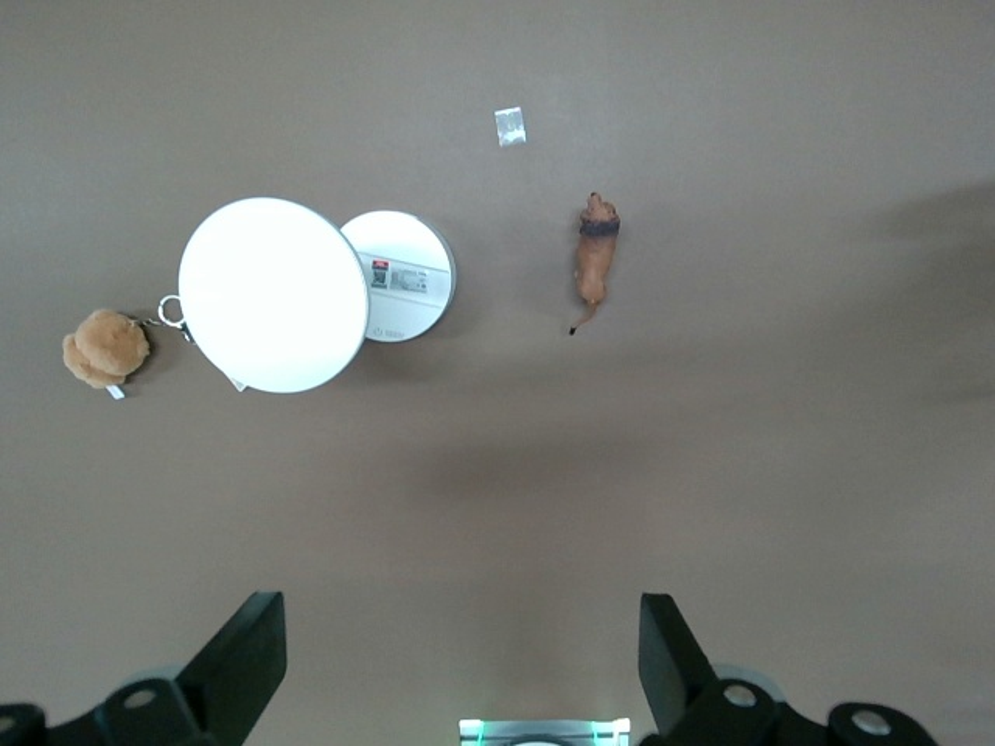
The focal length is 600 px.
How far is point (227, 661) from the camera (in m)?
0.119
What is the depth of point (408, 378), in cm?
59.8
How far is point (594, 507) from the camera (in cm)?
62.2
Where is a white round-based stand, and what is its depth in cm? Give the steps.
Position in the image: (409, 268)
Edges: (390, 212), (418, 335)
Span in pixels = √((418 - 390)² + (335 - 212)²) = 126 px
Actual span ≈ 11.1 cm
Distance from the camera = focal length · actual span / span in pixels = 600 · 11.1 / 126 = 52.9 cm
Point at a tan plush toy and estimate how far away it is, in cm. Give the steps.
Position in the image: (104, 350)
Edges: (77, 377), (133, 321)
Span in pixels = √((133 - 77)² + (377 - 321)²) = 79 px
Actual span ≈ 7.7 cm
Distance from the camera = focal length · actual span / span in pixels = 600 · 7.7 / 79 = 58.5 cm
